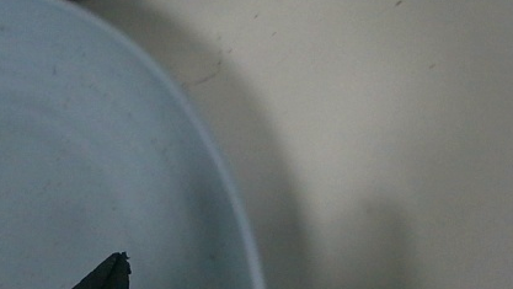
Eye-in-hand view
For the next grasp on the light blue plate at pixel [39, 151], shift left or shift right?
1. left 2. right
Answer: 1
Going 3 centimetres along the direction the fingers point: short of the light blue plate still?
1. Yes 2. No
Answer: 1
